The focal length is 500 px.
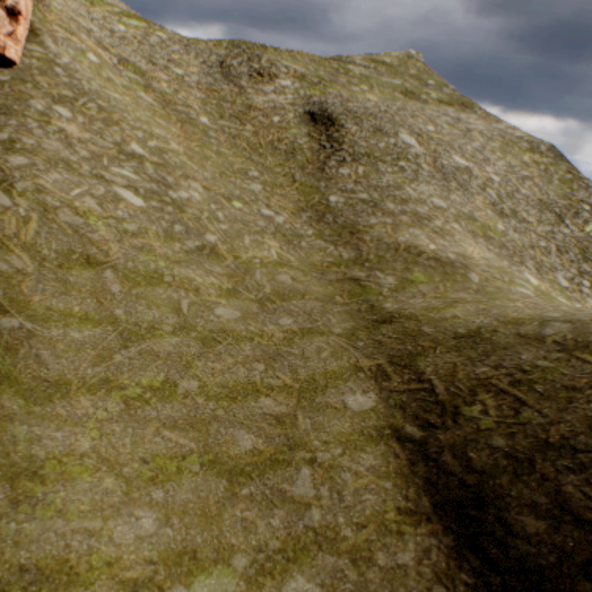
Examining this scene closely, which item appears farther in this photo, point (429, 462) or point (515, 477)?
point (429, 462)

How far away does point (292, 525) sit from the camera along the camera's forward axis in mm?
14000

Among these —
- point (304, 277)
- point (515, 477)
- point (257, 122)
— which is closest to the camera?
point (515, 477)

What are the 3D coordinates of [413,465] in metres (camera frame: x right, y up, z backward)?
(3.69, -5.43, -15.67)

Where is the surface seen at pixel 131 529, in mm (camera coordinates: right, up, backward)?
(-4475, -6349, -12595)

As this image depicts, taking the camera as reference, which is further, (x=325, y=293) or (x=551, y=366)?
(x=325, y=293)

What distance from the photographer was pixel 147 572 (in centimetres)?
1193

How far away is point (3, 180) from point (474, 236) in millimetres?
26869

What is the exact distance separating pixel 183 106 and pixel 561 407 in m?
32.9

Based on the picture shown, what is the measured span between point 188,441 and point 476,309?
1346 centimetres

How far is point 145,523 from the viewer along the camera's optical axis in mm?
12881

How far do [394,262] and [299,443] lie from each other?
44.8 feet

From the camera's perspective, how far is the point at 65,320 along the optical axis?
17564mm

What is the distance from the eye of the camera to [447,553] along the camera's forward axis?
527 inches

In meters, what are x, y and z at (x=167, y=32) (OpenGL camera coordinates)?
(-12.56, 24.74, -51.92)

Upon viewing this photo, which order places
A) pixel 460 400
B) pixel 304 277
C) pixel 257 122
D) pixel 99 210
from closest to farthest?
pixel 460 400, pixel 99 210, pixel 304 277, pixel 257 122

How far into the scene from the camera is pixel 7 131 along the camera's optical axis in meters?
23.6

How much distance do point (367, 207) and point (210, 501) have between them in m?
22.5

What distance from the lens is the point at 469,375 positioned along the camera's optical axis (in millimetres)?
17889

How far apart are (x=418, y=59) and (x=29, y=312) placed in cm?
7016

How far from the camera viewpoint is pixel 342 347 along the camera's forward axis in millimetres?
20506

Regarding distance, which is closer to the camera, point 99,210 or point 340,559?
point 340,559

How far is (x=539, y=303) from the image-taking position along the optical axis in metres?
23.7
